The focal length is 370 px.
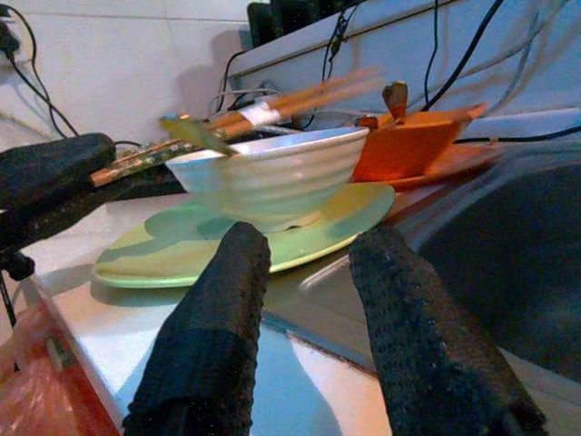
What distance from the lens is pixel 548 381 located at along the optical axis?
0.11 metres

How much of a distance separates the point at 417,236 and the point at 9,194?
246 millimetres

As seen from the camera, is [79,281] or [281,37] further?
[281,37]

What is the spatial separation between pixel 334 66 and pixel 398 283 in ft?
2.16

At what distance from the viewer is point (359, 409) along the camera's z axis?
0.12 metres

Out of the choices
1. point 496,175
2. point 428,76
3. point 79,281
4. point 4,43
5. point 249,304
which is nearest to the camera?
point 249,304

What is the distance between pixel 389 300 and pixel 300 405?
2.92 inches

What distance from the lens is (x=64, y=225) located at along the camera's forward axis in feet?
0.61

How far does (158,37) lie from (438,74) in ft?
1.98

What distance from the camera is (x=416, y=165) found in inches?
14.32

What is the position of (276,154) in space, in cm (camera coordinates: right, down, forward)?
(-0.8, -3.5, 21.7)

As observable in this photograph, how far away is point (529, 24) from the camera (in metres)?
0.41

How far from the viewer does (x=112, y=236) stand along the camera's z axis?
42.1 centimetres

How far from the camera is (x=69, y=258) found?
36.9cm

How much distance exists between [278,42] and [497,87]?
446 mm

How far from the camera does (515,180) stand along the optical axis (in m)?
0.36

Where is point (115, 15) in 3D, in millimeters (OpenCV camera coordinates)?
(-355, -403, 734)

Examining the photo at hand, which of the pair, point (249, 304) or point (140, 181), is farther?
point (140, 181)

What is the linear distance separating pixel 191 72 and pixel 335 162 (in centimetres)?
72.0

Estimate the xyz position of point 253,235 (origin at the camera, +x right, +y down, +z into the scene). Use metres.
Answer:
(-0.010, 0.006, 0.100)

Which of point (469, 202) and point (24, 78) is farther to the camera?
point (24, 78)

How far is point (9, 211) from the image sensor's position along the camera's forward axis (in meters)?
0.16

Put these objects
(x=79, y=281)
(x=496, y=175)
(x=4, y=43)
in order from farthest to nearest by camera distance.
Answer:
(x=4, y=43), (x=496, y=175), (x=79, y=281)
